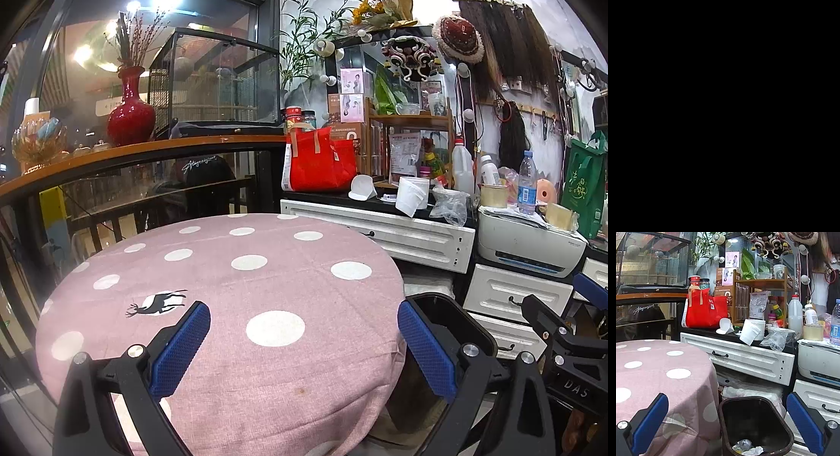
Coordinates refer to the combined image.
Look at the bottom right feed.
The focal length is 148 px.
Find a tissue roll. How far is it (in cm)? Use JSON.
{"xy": [753, 331], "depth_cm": 67.3}
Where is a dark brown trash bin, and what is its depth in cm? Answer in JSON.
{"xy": [755, 434], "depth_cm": 61.5}
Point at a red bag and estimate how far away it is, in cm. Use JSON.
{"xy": [704, 311], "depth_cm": 89.9}
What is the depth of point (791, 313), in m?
0.723
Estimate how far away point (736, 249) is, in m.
1.006
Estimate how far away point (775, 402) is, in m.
0.661
